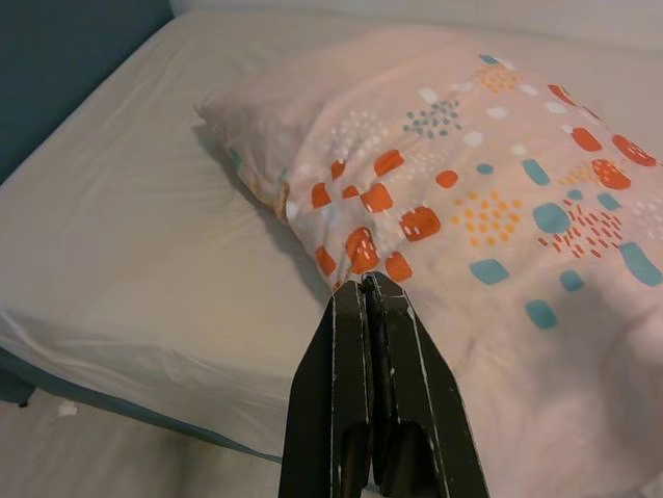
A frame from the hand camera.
Estimate how far the spot at (x=377, y=127) lies from the spot at (x=436, y=377) in the physical scene.
(A) 66 inches (B) 15 inches (C) 40 inches (D) 24 inches
Answer:
B
How much distance separates the camera from the spot at (x=469, y=149)?
(A) 15 inches (B) 22 inches
Answer:
A
The spot at (x=377, y=127) vs the spot at (x=436, y=377), which is nearer the lens?
(A) the spot at (x=377, y=127) (B) the spot at (x=436, y=377)
Answer:
B
The spot at (x=435, y=81) further away than the spot at (x=240, y=156)?
(A) No (B) Yes
Answer:
A
Compare the depth of the spot at (x=265, y=119) and the spot at (x=94, y=188); which is closer to the camera?
(A) the spot at (x=94, y=188) (B) the spot at (x=265, y=119)
Answer:
B
How far would I have to move to get from the spot at (x=469, y=149) to the spot at (x=265, y=119) in a straight line?
(A) 9 inches (B) 28 inches (C) 13 inches (D) 19 inches
Answer:
A
how far is it the spot at (x=94, y=188) to the spot at (x=240, y=156)
(A) 5 inches (B) 3 inches (C) 1 inch (D) 10 inches
Answer:
D
